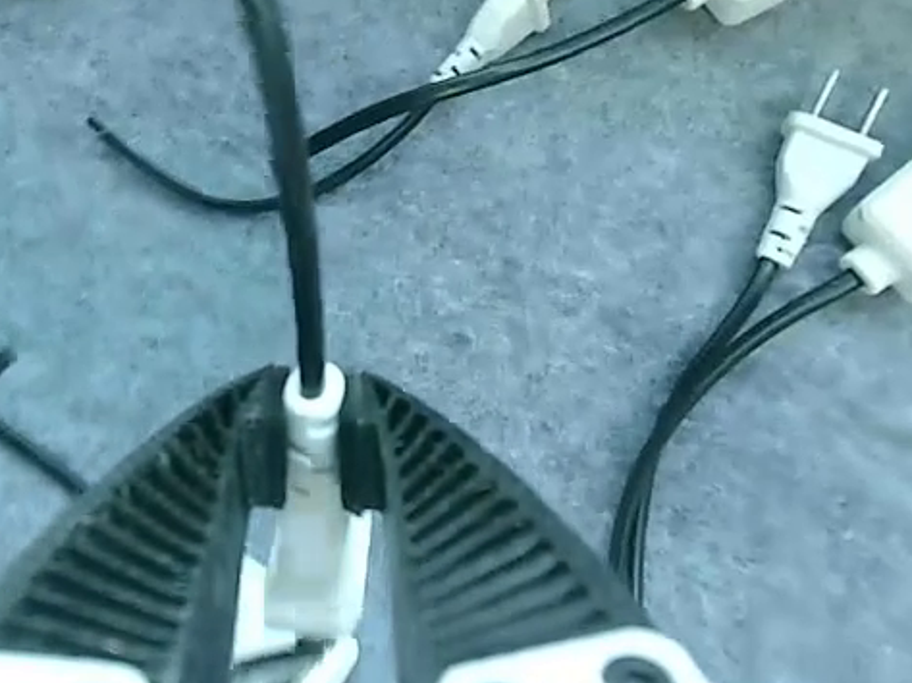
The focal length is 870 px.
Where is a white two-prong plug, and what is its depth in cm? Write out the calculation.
Position in the image: (826, 155)
Edges: (782, 141), (846, 191)
Size in pixels = √((846 − 782)² + (191 − 141)²) = 81 px
Real size ≈ 2.0 cm
Distance from the camera = focal length × real size / size in pixels = 870 × 2.0 / 81 = 21.5 cm
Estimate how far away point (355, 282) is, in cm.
25.2
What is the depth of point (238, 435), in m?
0.110
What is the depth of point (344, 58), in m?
0.267
